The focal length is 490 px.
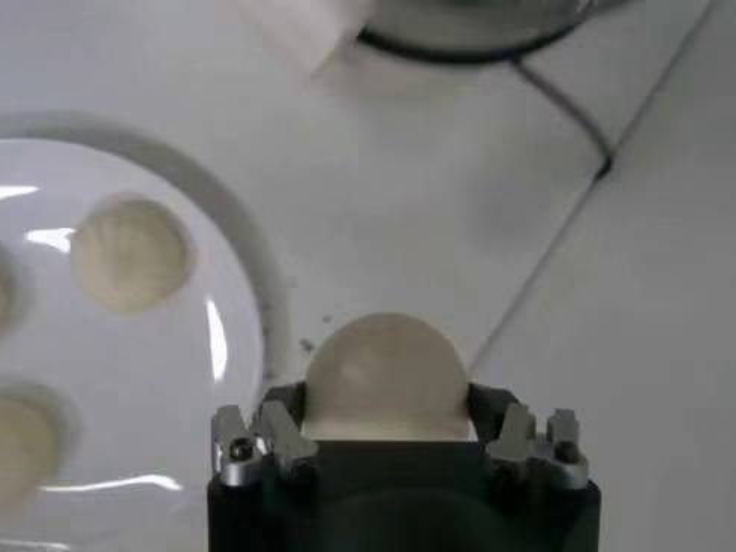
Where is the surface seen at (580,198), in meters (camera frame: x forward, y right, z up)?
(0.521, 0.225, 0.082)

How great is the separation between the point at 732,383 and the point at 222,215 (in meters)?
0.660

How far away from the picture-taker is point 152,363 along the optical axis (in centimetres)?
43.0

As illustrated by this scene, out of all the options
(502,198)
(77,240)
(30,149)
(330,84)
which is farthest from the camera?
(502,198)

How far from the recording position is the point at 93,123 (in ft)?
1.271

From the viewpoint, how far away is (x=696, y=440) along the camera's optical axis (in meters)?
0.635

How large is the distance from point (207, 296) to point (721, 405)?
65.3cm

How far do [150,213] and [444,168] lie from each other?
26.7 cm

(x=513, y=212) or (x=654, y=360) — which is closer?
(x=513, y=212)

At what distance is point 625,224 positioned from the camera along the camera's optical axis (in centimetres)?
53.5

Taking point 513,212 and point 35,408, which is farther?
point 513,212

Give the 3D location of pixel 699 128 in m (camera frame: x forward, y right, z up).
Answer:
(0.540, 0.365, 0.162)

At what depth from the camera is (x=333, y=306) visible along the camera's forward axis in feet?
1.536

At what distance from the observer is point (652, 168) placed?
0.532 metres

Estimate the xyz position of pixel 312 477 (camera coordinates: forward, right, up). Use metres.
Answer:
(0.148, -0.017, -0.061)

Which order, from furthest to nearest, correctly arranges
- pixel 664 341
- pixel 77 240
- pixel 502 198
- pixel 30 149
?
pixel 664 341 → pixel 502 198 → pixel 77 240 → pixel 30 149

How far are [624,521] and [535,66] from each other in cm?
56.5

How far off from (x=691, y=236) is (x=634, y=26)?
0.773 ft

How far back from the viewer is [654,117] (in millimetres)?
527

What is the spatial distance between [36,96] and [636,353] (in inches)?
25.51

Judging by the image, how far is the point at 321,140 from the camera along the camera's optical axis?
43.8 cm

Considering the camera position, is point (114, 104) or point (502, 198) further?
point (502, 198)

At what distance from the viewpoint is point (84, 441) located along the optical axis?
1.401 feet
